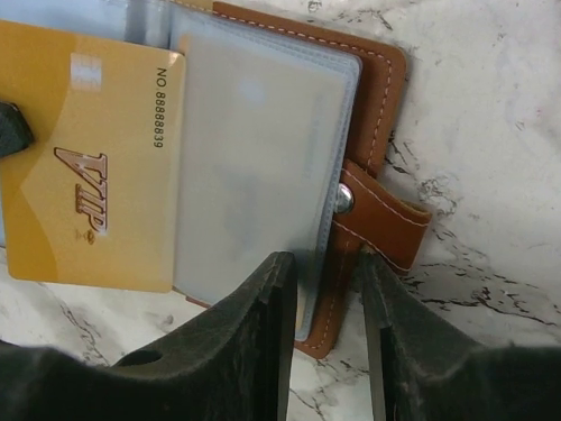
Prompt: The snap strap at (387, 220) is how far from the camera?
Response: Approximately 136 millimetres.

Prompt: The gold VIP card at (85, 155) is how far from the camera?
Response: Approximately 159 millimetres.

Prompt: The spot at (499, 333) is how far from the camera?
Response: Approximately 139 millimetres.

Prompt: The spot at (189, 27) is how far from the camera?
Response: Approximately 140 millimetres.

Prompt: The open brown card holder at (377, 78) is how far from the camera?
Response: Approximately 128 millimetres.

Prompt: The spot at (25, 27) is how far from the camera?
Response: Approximately 143 millimetres.

